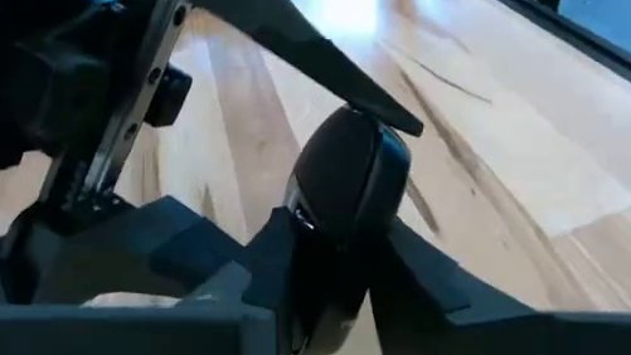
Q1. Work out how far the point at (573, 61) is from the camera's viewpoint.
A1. Depth: 266 millimeters.

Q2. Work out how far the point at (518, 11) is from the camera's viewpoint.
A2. Depth: 315 millimeters.

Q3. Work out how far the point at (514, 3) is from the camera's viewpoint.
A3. Depth: 324 millimeters.

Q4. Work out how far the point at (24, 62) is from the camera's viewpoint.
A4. Depth: 97 millimeters.

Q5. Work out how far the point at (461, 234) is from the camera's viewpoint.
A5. Depth: 203 millimeters.

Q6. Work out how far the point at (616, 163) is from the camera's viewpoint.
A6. Depth: 210 millimeters.

